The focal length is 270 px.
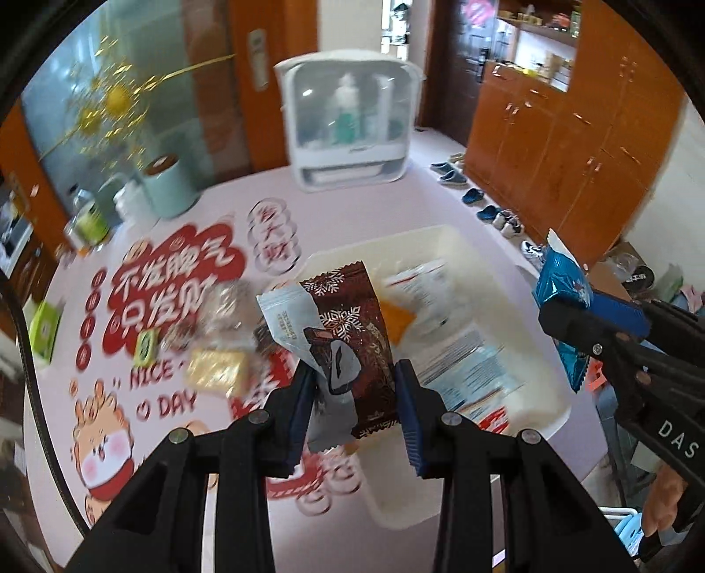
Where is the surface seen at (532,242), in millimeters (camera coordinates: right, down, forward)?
(1247, -389, 1528)

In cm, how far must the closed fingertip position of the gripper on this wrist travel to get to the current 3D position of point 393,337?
19.4

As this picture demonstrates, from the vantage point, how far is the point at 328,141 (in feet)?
1.542

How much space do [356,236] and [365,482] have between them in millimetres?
384

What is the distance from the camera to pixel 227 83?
16.53 inches

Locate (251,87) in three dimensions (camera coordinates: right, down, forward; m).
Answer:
(-0.224, -0.476, 0.443)

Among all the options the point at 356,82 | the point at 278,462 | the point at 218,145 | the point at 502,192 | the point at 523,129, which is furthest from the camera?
the point at 502,192

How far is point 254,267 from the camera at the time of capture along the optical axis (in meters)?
0.430

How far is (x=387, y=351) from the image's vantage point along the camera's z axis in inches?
4.33

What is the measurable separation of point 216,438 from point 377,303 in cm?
8.3

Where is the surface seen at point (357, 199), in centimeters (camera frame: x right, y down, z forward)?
(1.3, -20.8, 53.8)

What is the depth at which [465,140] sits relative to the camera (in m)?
2.293

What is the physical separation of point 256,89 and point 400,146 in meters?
0.357

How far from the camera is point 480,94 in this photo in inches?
54.67

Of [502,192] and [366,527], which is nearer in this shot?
[366,527]

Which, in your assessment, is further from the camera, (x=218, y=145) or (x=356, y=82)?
(x=218, y=145)

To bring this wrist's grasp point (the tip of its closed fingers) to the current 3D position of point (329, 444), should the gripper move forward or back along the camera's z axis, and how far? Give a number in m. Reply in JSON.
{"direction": "back", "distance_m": 0.029}

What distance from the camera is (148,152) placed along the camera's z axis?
458 millimetres

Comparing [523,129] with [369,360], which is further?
[523,129]

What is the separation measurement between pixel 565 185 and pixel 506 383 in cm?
159.2

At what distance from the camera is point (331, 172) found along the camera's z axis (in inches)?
20.38

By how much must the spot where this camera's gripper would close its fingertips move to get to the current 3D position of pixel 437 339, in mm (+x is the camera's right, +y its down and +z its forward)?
(107, 15, 188)

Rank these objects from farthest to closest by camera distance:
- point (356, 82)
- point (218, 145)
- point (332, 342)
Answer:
1. point (218, 145)
2. point (356, 82)
3. point (332, 342)

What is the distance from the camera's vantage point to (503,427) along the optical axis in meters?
0.259

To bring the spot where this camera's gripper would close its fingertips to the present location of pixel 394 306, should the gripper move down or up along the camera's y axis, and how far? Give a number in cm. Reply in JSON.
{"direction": "up", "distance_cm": 2.5}

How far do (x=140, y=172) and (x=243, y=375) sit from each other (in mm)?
595

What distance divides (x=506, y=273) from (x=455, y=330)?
203 millimetres
